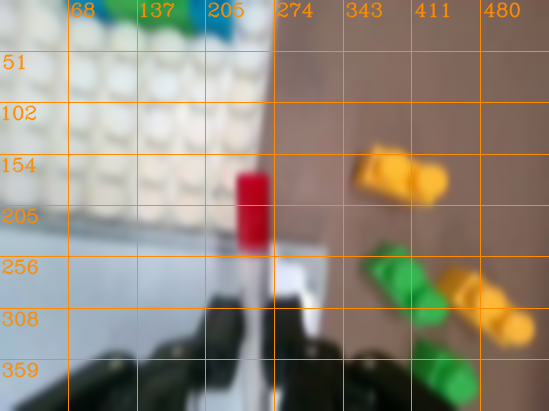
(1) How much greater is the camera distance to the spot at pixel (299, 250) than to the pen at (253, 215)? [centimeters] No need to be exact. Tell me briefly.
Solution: That's about 13 cm.
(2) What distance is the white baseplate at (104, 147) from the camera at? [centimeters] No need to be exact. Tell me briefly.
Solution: That's 25 cm.
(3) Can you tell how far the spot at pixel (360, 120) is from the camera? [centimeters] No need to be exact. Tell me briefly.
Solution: 31 cm or so.
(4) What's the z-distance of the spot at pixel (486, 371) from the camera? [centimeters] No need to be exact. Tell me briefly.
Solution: Estimated at 31 cm.
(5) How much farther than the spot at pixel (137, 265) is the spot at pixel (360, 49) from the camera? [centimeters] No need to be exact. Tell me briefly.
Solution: The gap is 4 cm.
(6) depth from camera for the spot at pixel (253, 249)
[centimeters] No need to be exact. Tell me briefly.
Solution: It's 13 cm away.
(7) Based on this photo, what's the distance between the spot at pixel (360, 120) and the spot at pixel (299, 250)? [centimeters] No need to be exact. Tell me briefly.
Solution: Around 14 cm, point to point.
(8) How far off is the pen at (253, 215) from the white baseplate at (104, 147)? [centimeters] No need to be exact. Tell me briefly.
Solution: About 18 cm apart.
